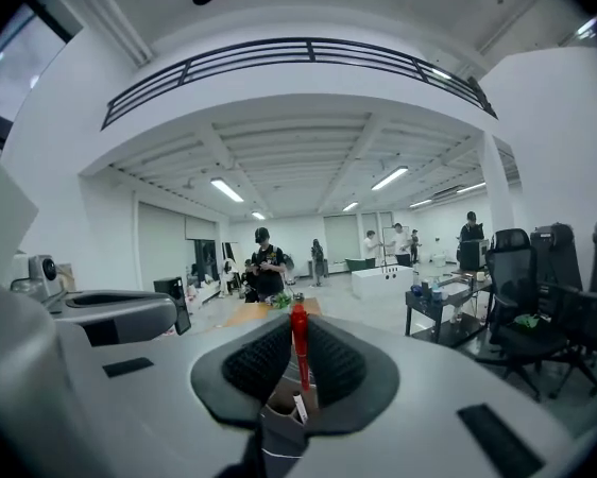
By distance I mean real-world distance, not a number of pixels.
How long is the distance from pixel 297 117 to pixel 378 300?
383.9 cm

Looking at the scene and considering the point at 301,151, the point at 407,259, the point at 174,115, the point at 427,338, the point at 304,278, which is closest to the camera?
the point at 174,115

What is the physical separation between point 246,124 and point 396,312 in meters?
3.855

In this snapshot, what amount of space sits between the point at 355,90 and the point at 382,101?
0.273m

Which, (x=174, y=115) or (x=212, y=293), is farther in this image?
(x=212, y=293)

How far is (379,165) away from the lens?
286.5 centimetres

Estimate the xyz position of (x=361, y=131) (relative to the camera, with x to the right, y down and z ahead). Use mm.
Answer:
(852, -1448, 1827)

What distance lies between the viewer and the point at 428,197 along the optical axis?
13.941 feet

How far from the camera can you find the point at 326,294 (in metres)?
4.250

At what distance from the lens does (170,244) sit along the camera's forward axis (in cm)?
326.8

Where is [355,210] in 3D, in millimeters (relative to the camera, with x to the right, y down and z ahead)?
(1868, -921, 5056)

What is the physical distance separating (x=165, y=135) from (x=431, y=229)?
6895 millimetres

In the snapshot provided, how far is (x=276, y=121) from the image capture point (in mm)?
1584

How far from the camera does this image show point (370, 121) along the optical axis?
1.590 meters

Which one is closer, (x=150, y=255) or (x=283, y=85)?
(x=283, y=85)

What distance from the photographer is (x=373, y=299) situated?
3509 millimetres

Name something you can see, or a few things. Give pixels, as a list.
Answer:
- pen holder [276, 400]
- red pen [297, 345]

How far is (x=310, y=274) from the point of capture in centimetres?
502.1
